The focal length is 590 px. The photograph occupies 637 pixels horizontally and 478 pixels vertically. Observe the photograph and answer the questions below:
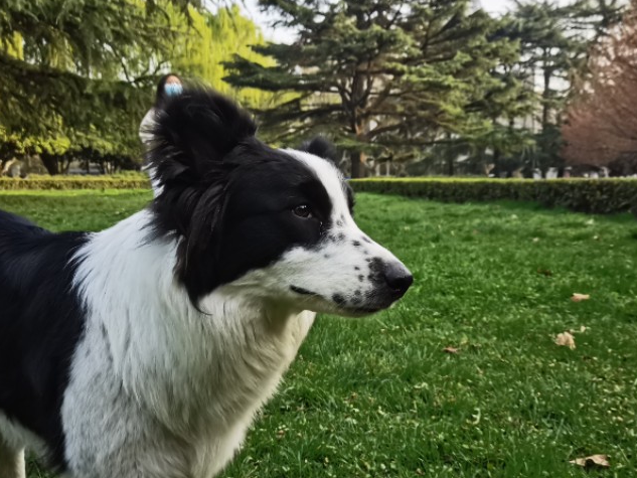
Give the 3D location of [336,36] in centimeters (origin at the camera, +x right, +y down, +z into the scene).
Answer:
(99, -1063, 3140)

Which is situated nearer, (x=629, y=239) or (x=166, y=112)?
(x=166, y=112)

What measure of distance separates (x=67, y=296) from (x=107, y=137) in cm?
1212

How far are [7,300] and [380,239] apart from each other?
29.8 ft

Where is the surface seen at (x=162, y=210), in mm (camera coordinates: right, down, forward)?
(-528, -95, 2047)

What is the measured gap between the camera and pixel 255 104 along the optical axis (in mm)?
38261

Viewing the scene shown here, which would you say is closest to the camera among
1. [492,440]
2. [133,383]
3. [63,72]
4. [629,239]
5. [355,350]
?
[133,383]

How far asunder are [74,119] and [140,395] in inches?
470

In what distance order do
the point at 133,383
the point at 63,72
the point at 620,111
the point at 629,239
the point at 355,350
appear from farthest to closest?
the point at 620,111 → the point at 63,72 → the point at 629,239 → the point at 355,350 → the point at 133,383

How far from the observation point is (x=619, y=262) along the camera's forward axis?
26.9 ft

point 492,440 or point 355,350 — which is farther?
point 355,350

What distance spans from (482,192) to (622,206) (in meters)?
7.01

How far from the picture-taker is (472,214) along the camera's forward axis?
15.7 meters

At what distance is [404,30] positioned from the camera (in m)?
34.0

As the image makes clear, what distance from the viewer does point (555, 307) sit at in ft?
20.3

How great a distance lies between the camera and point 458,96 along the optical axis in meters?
31.9

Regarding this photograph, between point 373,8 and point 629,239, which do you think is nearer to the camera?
point 629,239

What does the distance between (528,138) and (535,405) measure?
30794 mm

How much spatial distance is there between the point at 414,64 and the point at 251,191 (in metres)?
33.5

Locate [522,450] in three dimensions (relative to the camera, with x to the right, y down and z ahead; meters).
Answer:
(1.13, 1.17, 3.15)

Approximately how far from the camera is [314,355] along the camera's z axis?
4813mm

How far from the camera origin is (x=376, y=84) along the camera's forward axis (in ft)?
122

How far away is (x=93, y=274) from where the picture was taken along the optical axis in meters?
2.17
